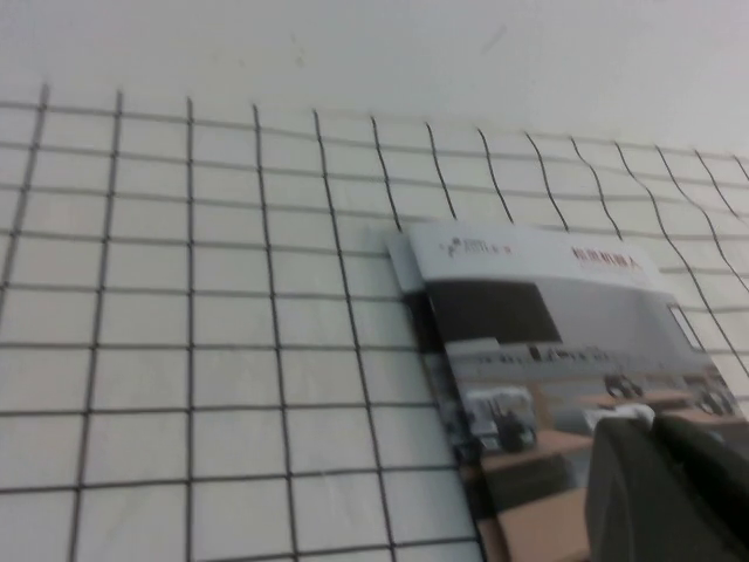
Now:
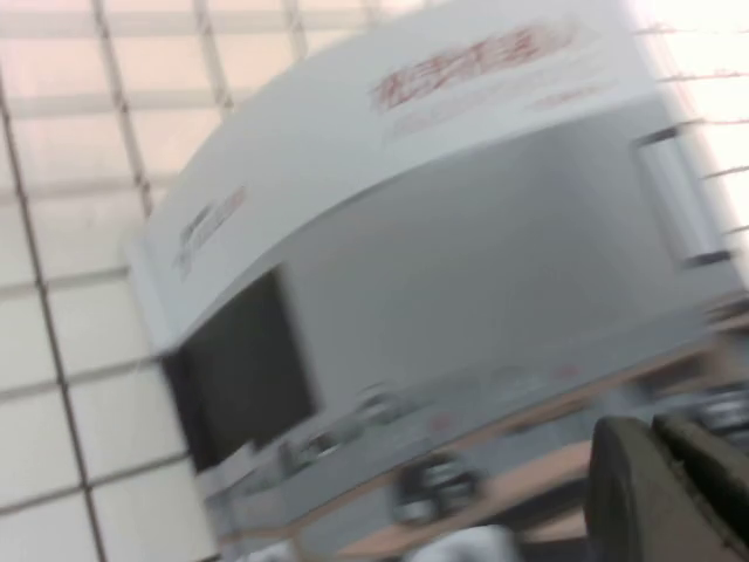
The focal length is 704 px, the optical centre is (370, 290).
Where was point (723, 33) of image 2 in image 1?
out of view
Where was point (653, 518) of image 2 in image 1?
on the gripper
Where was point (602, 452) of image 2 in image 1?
on the gripper
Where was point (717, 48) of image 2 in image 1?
out of view
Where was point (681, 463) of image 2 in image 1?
on the gripper
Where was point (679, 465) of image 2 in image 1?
on the gripper
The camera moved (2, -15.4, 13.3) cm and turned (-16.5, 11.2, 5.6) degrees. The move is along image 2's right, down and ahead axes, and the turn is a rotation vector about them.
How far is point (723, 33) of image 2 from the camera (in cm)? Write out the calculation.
Match in image 1: out of view, so can't triangulate
Depth by eye ≈ 60.4 cm
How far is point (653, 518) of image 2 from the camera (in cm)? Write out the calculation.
Match in image 1: it moves with the camera, so can't triangulate
Depth by eye ≈ 8.0 cm
